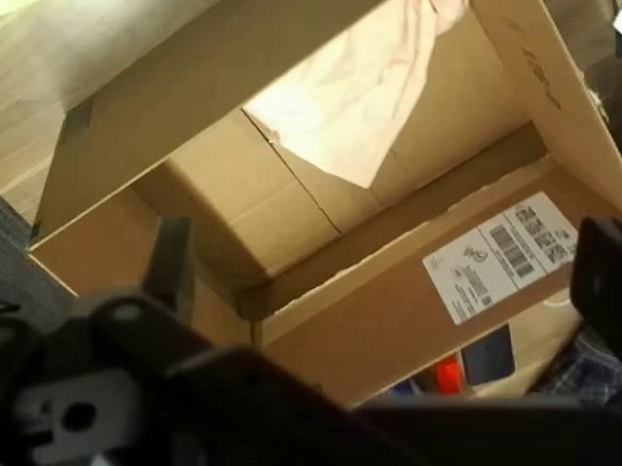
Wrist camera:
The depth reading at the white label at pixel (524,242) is 76.2 cm.
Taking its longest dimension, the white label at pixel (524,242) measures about 15.4 cm.
